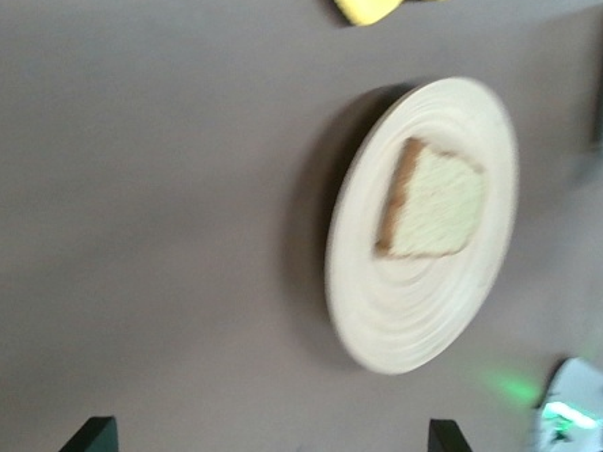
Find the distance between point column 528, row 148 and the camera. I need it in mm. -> 716 mm
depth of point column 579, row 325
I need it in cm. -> 103.6 cm
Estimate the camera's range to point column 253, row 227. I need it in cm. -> 42.6 cm
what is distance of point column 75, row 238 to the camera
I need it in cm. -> 33.1 cm
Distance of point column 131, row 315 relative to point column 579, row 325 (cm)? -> 96.0 cm
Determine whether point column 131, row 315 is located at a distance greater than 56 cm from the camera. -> nope
